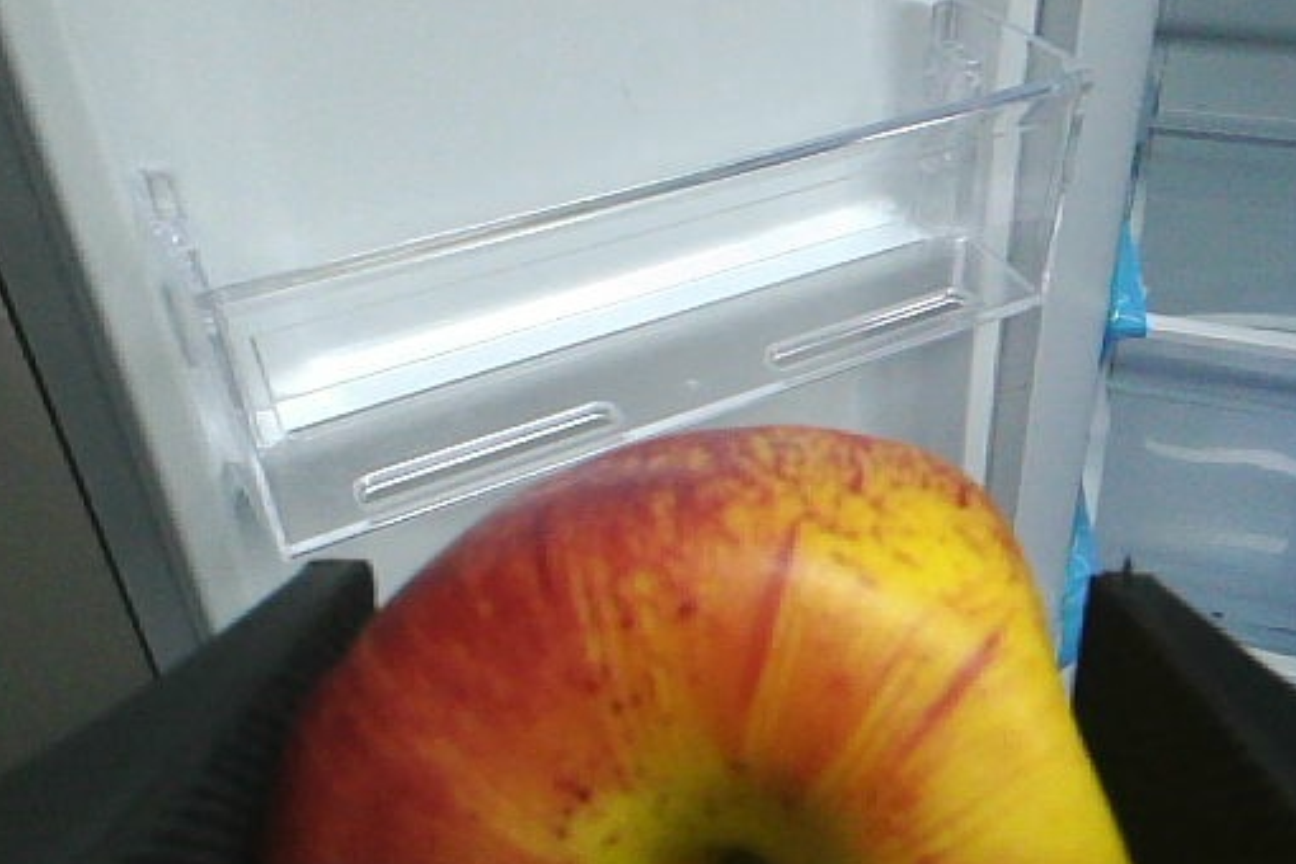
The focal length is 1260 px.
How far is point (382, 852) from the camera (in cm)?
8.5
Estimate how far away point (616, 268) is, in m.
0.427
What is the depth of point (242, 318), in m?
0.288
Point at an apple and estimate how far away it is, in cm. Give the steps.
Position in the image: (717, 753)
Edge pixels: (313, 710), (1071, 710)
Apparent span = 1071 - 313 = 758 px
Real span ~ 5.5 cm
Distance from the camera = focal length * real span / apparent span = 1260 * 5.5 / 758 = 9.1 cm
